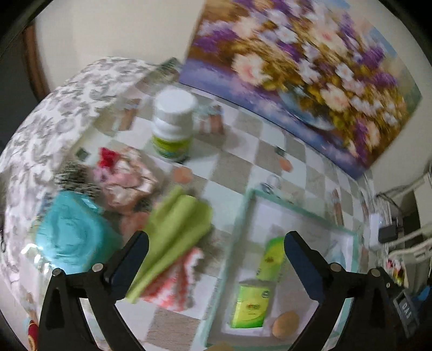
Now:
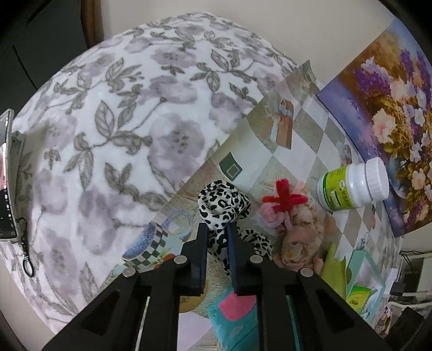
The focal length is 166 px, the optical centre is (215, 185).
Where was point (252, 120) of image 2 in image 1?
[97, 123]
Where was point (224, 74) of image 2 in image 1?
[94, 103]
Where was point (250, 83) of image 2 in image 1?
[110, 100]
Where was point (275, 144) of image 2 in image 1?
[116, 131]
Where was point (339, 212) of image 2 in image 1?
[197, 161]
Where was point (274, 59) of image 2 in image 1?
[141, 73]
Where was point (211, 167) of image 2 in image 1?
[70, 157]
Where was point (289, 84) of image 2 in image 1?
[140, 86]
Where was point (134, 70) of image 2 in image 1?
[49, 122]
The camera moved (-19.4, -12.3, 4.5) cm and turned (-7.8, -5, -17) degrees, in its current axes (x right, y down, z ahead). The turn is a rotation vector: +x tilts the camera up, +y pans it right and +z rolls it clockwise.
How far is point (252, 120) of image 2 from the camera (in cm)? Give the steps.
Match in image 1: (97, 123)
Lens distortion: too large to triangulate
Estimated depth ≈ 18.3 cm
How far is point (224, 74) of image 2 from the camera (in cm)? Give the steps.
Match in image 1: (94, 103)
Lens distortion: too large to triangulate
Estimated depth ≈ 20.9 cm
